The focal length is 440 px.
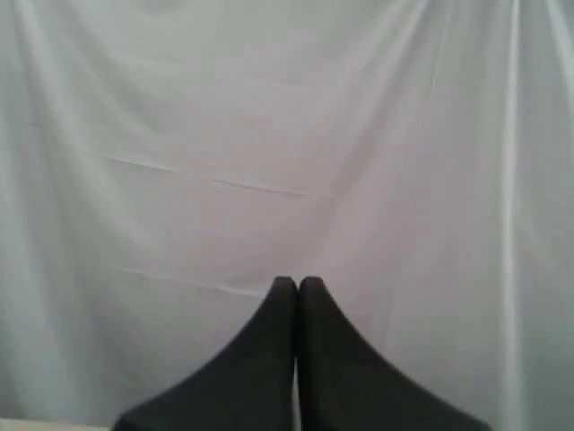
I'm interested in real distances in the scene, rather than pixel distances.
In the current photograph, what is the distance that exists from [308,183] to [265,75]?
0.268m

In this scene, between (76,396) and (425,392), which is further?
(76,396)

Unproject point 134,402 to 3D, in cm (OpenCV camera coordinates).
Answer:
(-36.8, 49.7, 108.8)

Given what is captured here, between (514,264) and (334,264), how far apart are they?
0.373 meters

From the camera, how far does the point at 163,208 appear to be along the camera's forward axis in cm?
105.9

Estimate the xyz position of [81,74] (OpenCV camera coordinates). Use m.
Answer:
(-0.474, -0.288, 1.032)

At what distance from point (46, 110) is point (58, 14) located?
21.6 cm

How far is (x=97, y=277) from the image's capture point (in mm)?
1067

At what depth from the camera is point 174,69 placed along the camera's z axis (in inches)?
40.65

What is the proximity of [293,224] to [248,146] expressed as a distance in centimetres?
21.2

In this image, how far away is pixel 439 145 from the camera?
0.972m

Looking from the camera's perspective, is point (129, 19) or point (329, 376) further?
point (129, 19)

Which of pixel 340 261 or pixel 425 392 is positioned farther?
pixel 340 261

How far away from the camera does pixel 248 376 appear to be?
6.9 cm

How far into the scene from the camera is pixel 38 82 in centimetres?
101.5

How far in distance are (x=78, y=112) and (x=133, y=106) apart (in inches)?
5.04

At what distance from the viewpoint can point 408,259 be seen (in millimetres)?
957

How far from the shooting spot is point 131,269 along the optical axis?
1.063 m

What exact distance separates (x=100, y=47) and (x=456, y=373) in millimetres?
1052

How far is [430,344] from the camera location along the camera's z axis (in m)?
0.928

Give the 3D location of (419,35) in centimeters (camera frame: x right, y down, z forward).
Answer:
(29.0, -35.4, 96.8)
